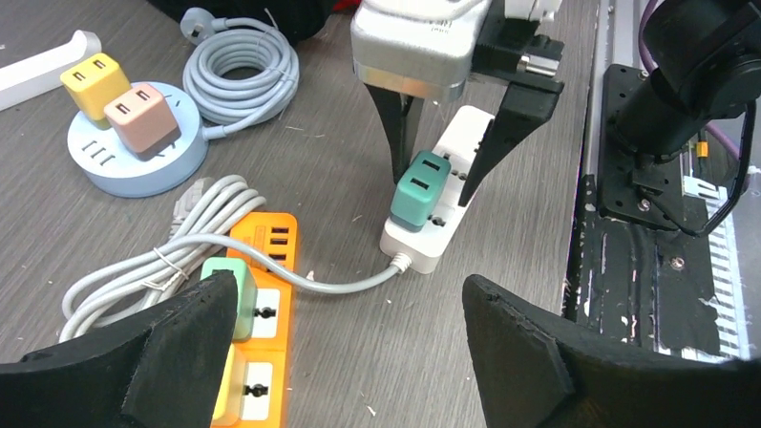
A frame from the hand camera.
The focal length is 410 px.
<question>If this photo were mirrored horizontally, which would appear on the right, the white power strip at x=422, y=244 or the yellow plug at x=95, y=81?</question>
<answer>The yellow plug</answer>
<question>After the wrist spins the camera half a turn around its viewing axis, where would the white power strip be relative to the yellow plug: left or right?</question>
<answer>Left</answer>
